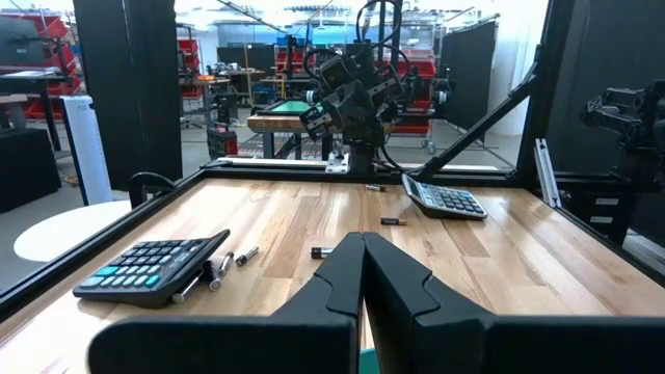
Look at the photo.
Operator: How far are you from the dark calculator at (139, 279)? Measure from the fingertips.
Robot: Approximately 348 mm.
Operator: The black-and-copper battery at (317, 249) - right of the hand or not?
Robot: No.
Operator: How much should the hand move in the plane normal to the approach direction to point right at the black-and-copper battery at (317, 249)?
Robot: Left by 36 mm, then down by 181 mm.
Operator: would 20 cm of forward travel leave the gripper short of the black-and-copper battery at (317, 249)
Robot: Yes.
